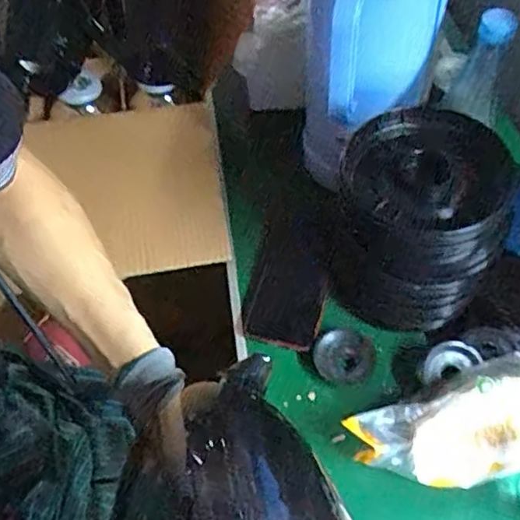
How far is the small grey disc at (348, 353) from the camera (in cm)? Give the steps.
Edges: (311, 356), (376, 356)
Actual size ≈ 6.5 cm
Size in pixels = 376 - 311 = 65 px
Focal length ≈ 570 px
Depth = focal length × actual size / size in pixels = 570 × 6.5 / 65 = 57.0 cm
